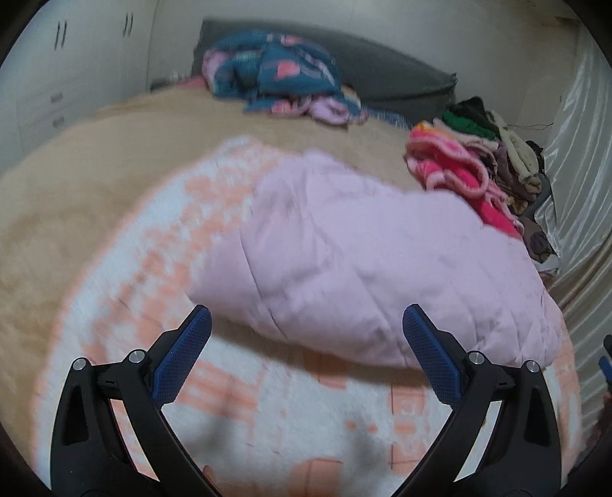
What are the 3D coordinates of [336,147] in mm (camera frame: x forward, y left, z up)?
(681, -93, 295)

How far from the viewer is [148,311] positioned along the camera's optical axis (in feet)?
0.624

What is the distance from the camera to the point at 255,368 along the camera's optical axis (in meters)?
0.180

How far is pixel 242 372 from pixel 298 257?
11.0 centimetres

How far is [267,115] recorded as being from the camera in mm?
827

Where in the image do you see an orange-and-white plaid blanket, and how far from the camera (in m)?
[160,275], 0.226 m

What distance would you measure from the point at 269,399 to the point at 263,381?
17 millimetres

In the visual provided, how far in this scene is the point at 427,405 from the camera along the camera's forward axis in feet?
0.555

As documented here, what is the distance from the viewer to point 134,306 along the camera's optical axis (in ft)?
0.612

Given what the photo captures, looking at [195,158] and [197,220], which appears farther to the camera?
[195,158]

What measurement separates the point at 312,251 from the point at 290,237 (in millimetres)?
20

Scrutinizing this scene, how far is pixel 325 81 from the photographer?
85.1 cm

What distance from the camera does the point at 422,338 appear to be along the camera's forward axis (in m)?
0.085

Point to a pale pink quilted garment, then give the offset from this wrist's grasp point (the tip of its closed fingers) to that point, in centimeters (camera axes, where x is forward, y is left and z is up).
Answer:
(363, 260), offset (5.3, -4.7, 2.1)

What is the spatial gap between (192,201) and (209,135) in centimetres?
34.7

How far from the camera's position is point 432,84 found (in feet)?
4.412

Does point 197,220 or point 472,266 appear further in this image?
point 197,220

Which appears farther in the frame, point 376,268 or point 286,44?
point 286,44

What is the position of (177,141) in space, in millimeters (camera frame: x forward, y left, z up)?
(511, 336, 268)
